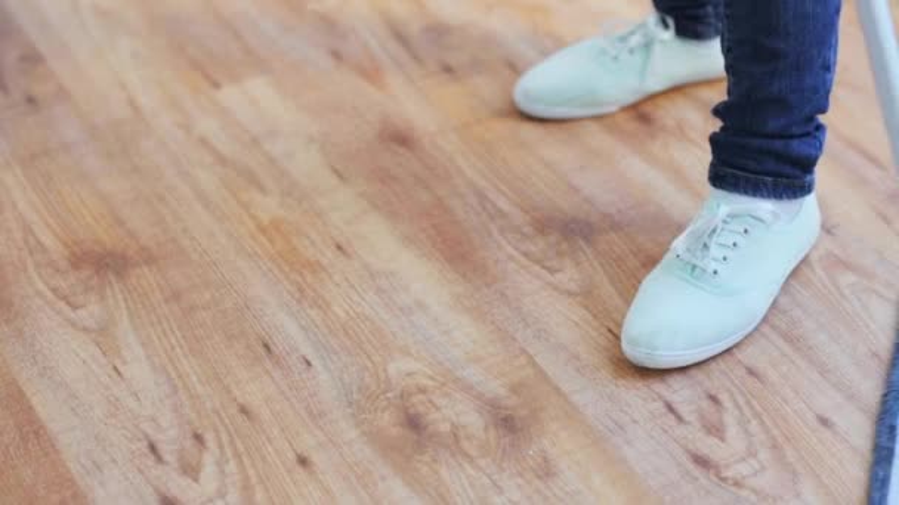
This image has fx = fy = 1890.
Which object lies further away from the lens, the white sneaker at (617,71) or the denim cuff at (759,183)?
The white sneaker
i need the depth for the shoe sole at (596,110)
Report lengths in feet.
6.6 feet
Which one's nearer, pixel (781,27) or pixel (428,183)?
Pixel (781,27)
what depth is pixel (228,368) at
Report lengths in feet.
5.6 feet
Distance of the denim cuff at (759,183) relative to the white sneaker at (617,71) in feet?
1.2 feet
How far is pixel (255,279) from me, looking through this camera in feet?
5.9 feet
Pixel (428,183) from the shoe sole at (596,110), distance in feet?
0.7 feet
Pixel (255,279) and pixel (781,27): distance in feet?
1.8 feet
